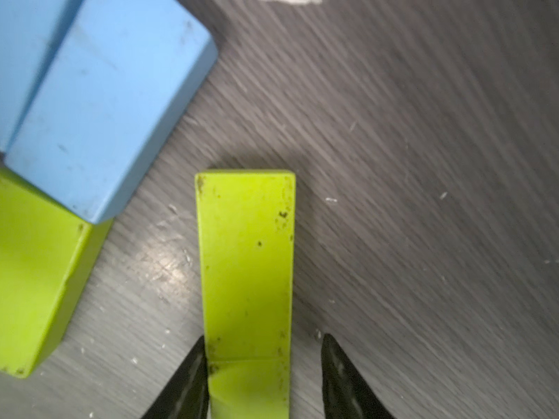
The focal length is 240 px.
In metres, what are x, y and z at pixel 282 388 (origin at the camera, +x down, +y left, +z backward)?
(0.059, -0.001, -0.083)

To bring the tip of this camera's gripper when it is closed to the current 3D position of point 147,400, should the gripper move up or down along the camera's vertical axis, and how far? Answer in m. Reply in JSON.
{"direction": "down", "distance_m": 0.026}

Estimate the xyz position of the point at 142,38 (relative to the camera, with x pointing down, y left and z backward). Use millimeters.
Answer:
(-41, 35, -59)

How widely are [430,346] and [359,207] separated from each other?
0.068 meters

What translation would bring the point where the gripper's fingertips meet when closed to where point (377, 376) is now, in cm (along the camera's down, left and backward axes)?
(1.7, -4.5, -0.9)

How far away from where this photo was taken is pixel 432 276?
0.314ft

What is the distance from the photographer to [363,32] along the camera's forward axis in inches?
2.99

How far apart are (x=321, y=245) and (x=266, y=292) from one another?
0.028m

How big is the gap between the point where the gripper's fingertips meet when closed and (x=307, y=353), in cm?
1.6

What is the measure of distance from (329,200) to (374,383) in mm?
81

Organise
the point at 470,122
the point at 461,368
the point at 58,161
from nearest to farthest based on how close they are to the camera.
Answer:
the point at 58,161 < the point at 470,122 < the point at 461,368

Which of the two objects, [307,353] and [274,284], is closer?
[274,284]

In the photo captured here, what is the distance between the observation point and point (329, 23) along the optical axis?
7.5 cm

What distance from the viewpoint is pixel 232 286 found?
0.237 ft

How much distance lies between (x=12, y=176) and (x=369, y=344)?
13.6 centimetres

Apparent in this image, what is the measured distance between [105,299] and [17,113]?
0.063m

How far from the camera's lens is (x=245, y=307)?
7.4 cm

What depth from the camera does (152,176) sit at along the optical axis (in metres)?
0.079

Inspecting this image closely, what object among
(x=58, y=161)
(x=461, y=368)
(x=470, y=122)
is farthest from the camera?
(x=461, y=368)

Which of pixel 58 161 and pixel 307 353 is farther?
pixel 307 353

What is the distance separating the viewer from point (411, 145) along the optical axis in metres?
0.084

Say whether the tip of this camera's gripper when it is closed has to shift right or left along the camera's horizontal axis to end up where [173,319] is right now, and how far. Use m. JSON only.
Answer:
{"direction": "left", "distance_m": 0.040}

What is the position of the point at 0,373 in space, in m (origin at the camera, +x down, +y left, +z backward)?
(0.063, 0.114, -0.092)

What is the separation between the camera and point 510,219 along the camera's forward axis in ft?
0.305

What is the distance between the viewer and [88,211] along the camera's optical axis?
6.7 centimetres

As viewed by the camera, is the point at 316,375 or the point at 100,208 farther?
the point at 316,375
